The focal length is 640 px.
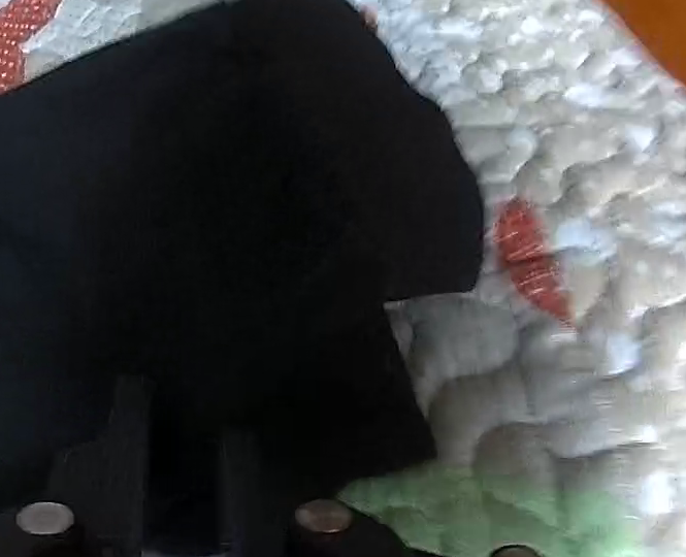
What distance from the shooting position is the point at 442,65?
0.187 meters

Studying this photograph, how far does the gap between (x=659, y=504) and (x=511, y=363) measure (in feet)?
0.142

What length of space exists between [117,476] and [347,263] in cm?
6.6

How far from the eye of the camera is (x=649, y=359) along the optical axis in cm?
12.0

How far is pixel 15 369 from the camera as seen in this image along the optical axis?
5.86 inches

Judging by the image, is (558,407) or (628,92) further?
(628,92)

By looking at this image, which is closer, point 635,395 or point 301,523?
point 301,523

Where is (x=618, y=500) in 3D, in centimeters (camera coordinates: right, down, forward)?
(5.3, 4.1, 10.6)

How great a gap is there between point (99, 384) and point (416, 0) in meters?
0.163

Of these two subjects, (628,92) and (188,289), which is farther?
(628,92)

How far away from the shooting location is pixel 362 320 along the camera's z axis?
13.1 cm

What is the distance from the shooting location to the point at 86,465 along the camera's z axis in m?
0.087

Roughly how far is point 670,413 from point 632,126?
3.53 inches

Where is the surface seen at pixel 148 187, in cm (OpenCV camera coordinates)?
(-4.9, -2.3, 15.4)

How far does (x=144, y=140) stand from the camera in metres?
0.163

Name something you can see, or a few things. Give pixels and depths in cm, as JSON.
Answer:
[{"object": "pants", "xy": [112, 244], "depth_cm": 15.0}]

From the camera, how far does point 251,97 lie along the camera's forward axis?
15.9 cm

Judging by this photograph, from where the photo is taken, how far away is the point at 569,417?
0.117m
